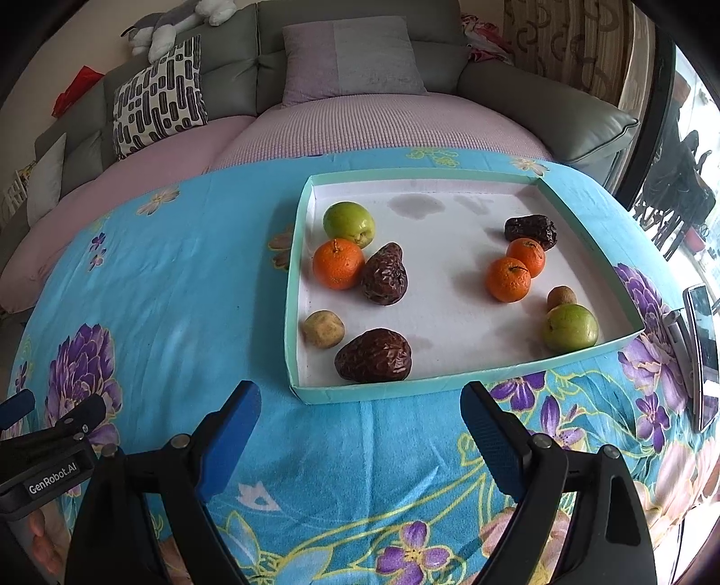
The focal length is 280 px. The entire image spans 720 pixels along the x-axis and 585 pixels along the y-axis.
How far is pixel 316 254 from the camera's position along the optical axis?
19.7cm

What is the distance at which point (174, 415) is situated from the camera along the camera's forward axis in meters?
0.156

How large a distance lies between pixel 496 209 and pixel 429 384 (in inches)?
9.13

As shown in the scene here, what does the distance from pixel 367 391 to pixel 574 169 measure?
1.922ft

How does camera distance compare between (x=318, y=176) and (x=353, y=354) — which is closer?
(x=353, y=354)

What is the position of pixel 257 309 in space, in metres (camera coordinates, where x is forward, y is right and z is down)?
(0.207, -0.080, 0.000)

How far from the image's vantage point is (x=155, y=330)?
19.9 centimetres

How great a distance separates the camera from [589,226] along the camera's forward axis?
255 millimetres

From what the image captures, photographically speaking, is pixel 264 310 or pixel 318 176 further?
pixel 318 176

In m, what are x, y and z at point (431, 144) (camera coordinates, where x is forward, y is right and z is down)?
(0.401, 0.126, -0.284)

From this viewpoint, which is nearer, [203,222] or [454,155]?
[203,222]

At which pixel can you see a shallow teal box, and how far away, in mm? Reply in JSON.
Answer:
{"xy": [382, 392], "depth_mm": 147}

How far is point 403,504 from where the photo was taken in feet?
0.407

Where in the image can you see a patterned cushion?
[159,96]

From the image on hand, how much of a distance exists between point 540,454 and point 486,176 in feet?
1.018

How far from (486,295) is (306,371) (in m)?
0.147

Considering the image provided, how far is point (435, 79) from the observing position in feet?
2.188

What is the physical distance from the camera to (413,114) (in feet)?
1.505

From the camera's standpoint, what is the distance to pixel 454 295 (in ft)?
0.669

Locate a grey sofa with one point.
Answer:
[541,91]
